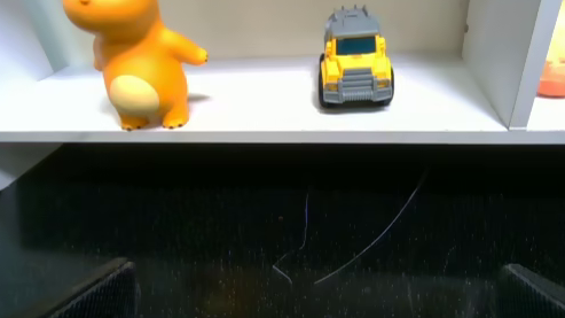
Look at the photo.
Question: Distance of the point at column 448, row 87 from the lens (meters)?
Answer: Around 0.35 meters

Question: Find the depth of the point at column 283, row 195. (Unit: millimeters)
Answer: Around 392 millimeters

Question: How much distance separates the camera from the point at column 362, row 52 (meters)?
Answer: Around 0.31 meters

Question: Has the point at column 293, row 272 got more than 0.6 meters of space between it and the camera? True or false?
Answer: False

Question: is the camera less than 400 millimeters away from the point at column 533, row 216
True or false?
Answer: True

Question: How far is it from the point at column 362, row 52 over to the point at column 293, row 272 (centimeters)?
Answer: Around 19 centimeters

